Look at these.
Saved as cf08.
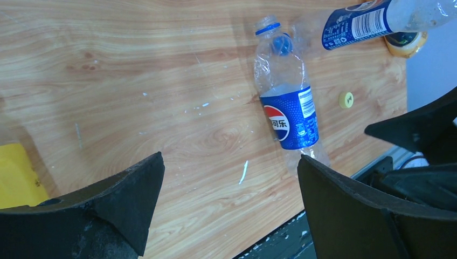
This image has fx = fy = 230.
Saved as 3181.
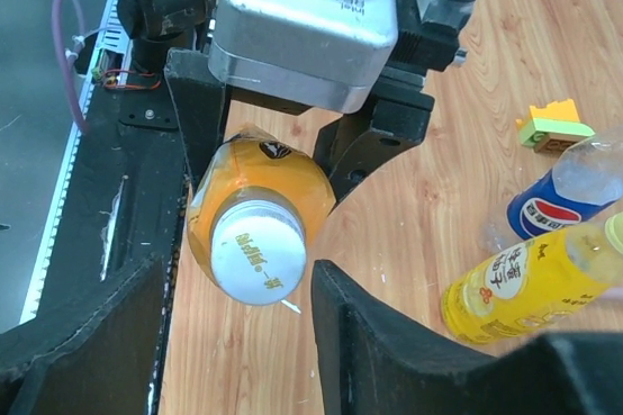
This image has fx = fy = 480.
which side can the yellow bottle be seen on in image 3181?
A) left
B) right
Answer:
B) right
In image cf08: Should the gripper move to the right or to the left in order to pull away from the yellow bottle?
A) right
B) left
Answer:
A) right
